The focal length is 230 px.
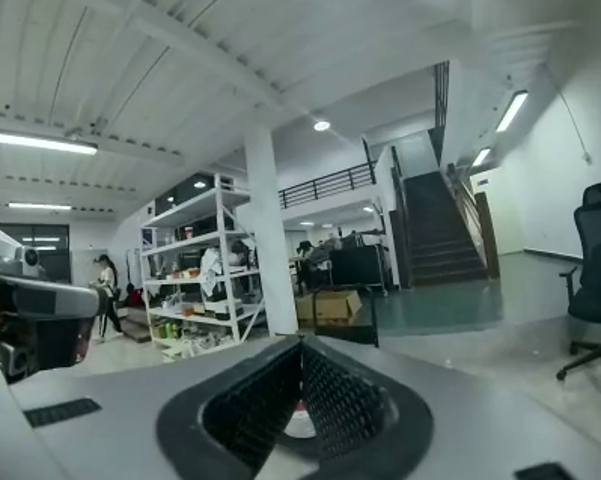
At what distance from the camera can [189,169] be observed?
3241 mm

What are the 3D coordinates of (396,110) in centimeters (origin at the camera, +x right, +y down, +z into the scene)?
(313.1, -418.3, 642.3)

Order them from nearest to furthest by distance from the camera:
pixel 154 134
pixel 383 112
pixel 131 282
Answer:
pixel 154 134, pixel 131 282, pixel 383 112

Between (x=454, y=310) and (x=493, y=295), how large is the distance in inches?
23.45

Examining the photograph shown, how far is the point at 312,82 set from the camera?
2041 millimetres

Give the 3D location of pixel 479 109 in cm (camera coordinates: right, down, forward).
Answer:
(276.4, -198.7, 264.9)

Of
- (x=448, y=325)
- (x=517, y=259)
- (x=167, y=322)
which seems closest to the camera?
(x=448, y=325)

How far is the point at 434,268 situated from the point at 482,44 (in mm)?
3233

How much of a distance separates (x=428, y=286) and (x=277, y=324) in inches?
94.96

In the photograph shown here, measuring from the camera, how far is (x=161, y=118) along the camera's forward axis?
223.7cm

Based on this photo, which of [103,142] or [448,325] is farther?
[103,142]

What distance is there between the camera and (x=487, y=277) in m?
2.817

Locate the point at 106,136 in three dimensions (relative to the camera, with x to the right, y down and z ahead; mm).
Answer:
(-2469, -1279, 2218)

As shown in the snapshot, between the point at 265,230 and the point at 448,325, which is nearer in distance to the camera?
the point at 448,325

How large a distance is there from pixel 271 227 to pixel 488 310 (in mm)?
2335

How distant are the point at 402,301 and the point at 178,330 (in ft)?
10.024

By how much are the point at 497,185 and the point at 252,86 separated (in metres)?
5.434

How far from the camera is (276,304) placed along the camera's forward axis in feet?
7.572

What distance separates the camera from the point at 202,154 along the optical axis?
9.695 ft

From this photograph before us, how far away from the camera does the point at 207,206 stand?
2.548 meters

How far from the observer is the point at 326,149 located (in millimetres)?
8565

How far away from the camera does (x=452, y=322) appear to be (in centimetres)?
178.2

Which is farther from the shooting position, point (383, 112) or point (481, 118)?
point (383, 112)
